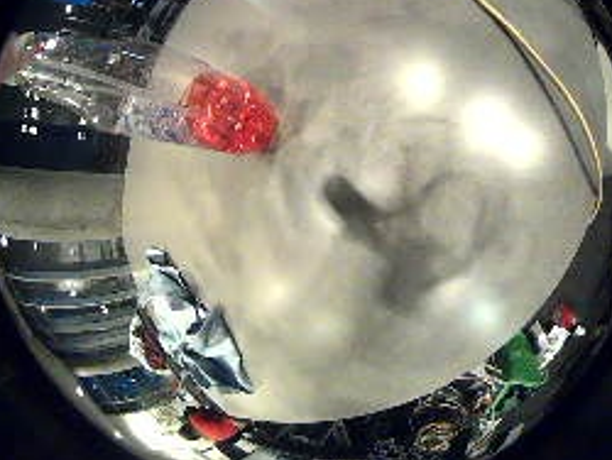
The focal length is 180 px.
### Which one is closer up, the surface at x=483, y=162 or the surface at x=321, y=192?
the surface at x=483, y=162

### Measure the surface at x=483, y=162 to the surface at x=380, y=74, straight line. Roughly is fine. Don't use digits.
nine centimetres

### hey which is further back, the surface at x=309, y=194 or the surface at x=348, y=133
the surface at x=309, y=194

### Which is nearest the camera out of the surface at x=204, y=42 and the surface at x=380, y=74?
the surface at x=380, y=74

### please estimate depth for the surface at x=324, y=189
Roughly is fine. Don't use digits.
fourteen centimetres

